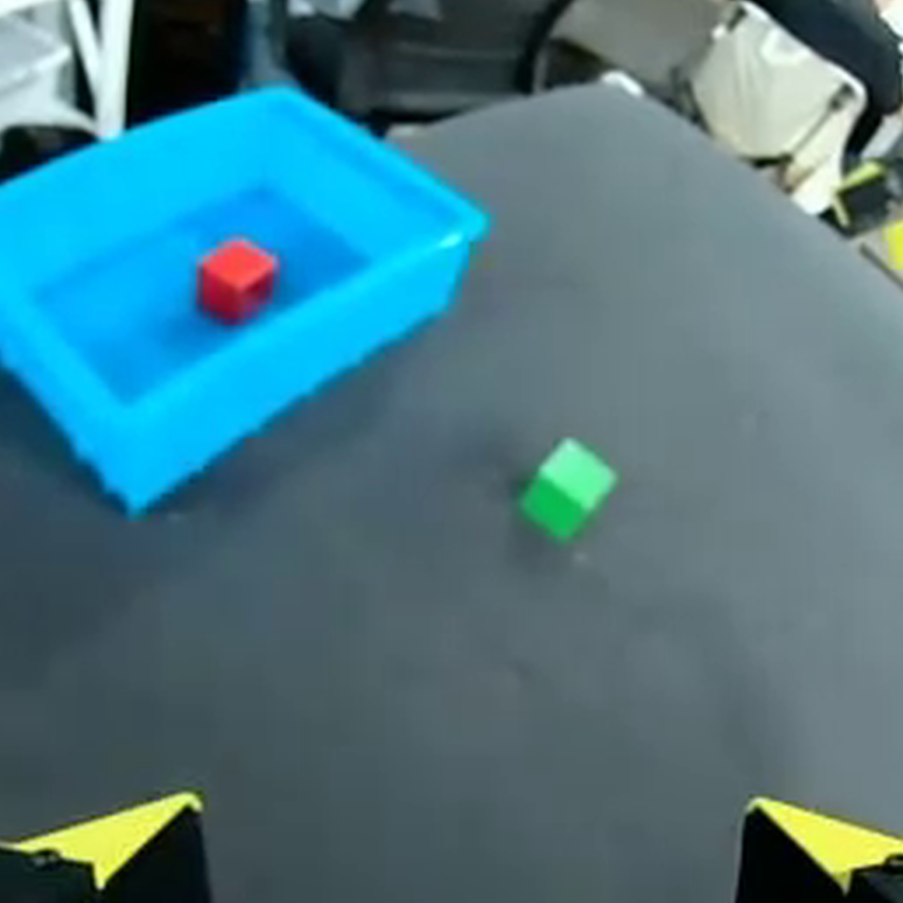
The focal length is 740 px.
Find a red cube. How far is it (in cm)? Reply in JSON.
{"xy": [236, 274], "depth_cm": 34.1}
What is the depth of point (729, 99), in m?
1.647
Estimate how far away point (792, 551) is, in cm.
41.3
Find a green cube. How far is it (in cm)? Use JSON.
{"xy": [575, 477], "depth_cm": 34.4}
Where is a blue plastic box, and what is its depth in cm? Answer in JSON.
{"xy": [78, 257], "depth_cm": 34.0}
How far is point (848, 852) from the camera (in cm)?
8.8
